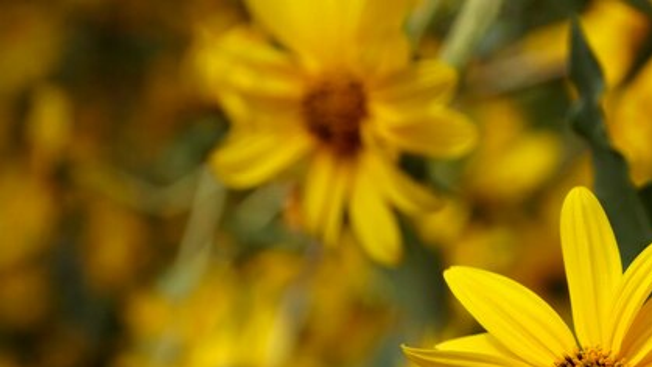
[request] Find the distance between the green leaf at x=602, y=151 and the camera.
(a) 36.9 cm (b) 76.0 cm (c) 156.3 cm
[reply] (a) 36.9 cm
